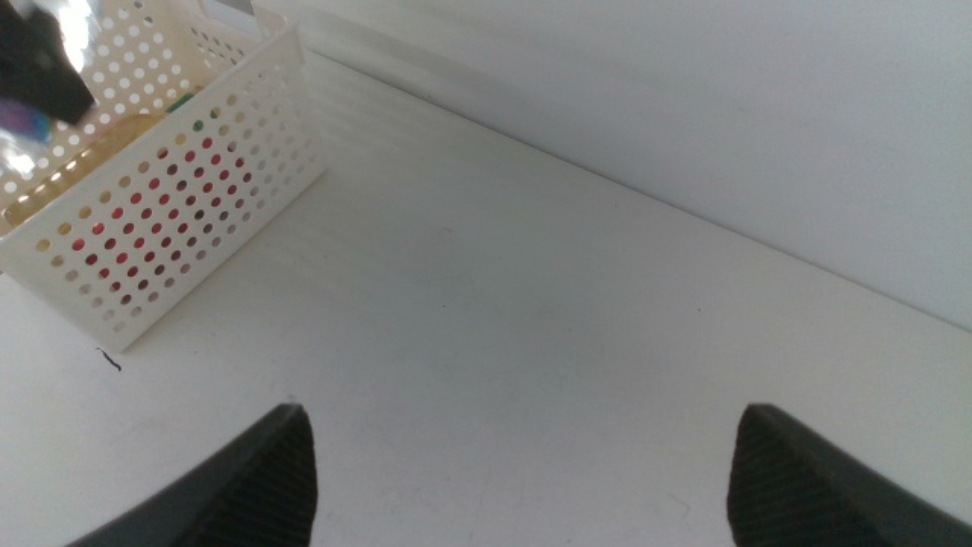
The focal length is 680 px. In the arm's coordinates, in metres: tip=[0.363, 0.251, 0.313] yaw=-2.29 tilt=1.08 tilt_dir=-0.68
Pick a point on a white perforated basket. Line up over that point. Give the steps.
White perforated basket: at (116, 249)
Going straight down, the gripper lands: below the picture
Error right in the picture ≈ -0.263 m
Error up in the picture ≈ 0.253 m
Picture right, in the arm's axes = (cos(yaw), sin(yaw)) = (cos(-2.29), sin(-2.29)) = (-0.659, -0.752)
Picture up, in the arm's axes = (-sin(yaw), cos(yaw)) = (0.752, -0.659)
Move = error right · picture right + error up · picture up = -0.263 · (-0.659, -0.752) + 0.253 · (0.752, -0.659) = (0.364, 0.031) m
Goal = tip + move = (0.363, 0.251) + (0.364, 0.031) = (0.727, 0.282) m
Length of the move = √(0.364² + 0.031²) = 0.365 m
Lined up before the move (within 0.02 m)? 0.365 ≥ 0.02, so no
